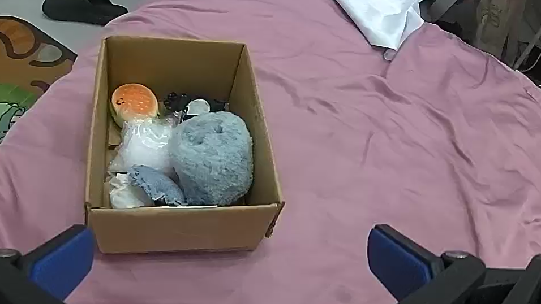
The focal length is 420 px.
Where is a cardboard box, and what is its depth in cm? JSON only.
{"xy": [166, 65], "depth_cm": 45.2}
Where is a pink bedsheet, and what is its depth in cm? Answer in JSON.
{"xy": [436, 142], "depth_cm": 53.1}
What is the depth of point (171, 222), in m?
0.323
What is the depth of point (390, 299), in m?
0.374
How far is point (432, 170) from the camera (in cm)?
49.5
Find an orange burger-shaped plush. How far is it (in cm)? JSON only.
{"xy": [131, 101], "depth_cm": 44.0}
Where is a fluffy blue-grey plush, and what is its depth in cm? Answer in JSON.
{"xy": [213, 144], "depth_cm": 37.3}
